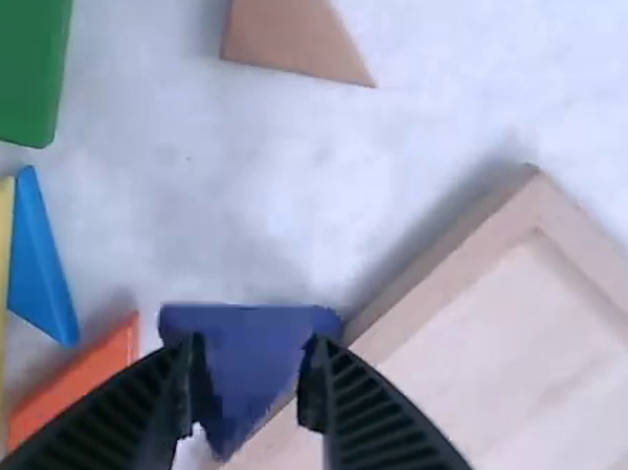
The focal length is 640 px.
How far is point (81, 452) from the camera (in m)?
0.092
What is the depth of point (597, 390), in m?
0.167
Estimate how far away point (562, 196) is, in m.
0.142
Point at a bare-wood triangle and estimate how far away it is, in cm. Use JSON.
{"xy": [288, 19], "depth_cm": 12.7}
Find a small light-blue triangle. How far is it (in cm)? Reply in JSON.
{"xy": [40, 265], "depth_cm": 14.9}
